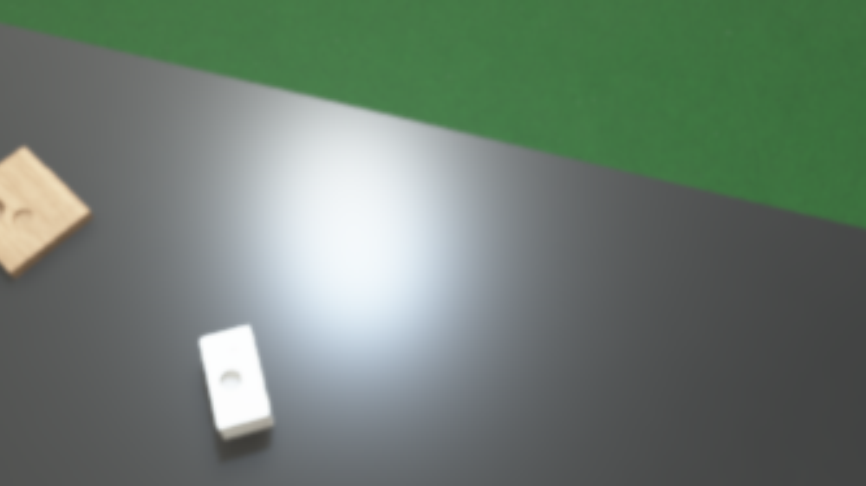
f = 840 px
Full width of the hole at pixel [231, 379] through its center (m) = 0.020
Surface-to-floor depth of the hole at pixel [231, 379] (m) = 0.012
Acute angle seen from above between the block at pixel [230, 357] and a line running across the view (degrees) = 72
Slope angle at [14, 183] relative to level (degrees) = 0
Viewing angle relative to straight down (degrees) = 28
